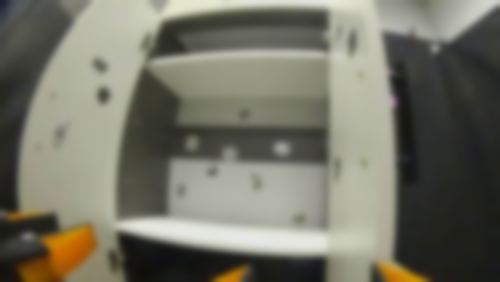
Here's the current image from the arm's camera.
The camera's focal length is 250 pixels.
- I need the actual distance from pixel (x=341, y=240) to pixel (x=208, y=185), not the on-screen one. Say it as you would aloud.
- Fifty-nine centimetres
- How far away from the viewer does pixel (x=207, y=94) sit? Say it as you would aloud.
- Eighty-two centimetres
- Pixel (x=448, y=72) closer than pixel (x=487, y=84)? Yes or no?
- No
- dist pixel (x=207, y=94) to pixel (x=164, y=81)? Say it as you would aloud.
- Seventeen centimetres
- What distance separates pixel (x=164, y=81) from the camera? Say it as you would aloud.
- Seventy-one centimetres
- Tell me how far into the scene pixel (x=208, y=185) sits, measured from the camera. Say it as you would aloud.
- Eighty centimetres
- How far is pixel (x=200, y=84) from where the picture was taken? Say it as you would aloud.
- Seventy-three centimetres
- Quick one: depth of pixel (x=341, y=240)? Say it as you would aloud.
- Twenty-eight centimetres
